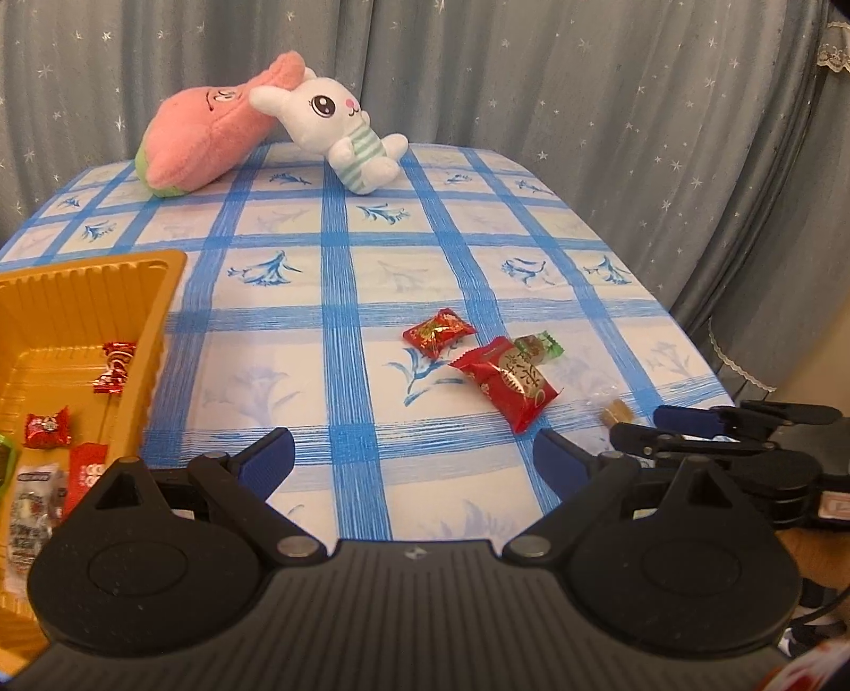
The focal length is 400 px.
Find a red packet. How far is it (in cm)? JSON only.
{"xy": [503, 372], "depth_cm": 24.4}
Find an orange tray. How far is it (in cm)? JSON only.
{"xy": [125, 284], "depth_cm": 22.7}
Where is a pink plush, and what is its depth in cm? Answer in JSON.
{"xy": [202, 131], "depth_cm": 35.6}
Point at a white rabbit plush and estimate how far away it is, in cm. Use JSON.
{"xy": [320, 114], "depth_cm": 36.6}
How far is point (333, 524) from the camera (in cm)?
18.9
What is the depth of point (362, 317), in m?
0.304
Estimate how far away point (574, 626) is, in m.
0.040
